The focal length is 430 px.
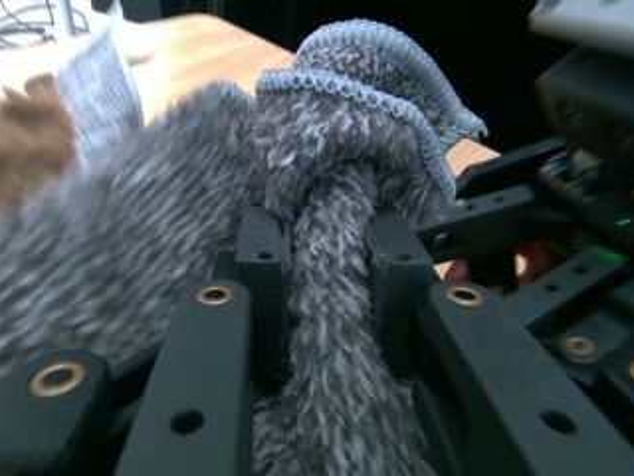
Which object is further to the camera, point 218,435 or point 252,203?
point 252,203

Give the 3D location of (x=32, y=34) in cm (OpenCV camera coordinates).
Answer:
(-119.3, -85.3, 171.7)

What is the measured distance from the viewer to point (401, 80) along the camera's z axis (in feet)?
0.360

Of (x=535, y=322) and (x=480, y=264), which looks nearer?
(x=535, y=322)

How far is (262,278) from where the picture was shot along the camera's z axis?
0.080 metres

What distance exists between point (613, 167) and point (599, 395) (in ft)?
0.297

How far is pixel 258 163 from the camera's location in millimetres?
96

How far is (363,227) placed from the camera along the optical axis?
0.310ft

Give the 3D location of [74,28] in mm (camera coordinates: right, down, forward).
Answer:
(-1038, -895, 1763)

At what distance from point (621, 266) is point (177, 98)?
14.02 inches

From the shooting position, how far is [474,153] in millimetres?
409

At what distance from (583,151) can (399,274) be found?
0.305 ft

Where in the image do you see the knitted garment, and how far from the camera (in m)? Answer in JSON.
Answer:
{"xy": [335, 187], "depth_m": 0.096}

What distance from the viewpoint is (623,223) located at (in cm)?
12.5

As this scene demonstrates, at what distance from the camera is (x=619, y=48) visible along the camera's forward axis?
0.361 feet

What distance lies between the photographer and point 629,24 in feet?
0.350

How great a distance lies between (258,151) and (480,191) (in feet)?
0.361
